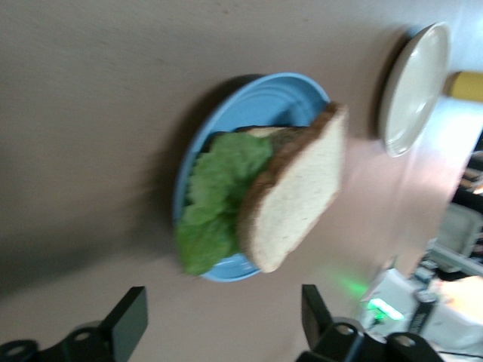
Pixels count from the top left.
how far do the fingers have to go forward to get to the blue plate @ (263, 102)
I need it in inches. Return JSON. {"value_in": 3.8}
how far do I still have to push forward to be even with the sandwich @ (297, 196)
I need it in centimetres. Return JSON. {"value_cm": 7.6}
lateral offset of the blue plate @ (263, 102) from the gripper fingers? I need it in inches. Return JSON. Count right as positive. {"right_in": 1.1}
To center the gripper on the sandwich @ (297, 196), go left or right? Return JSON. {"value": "right"}
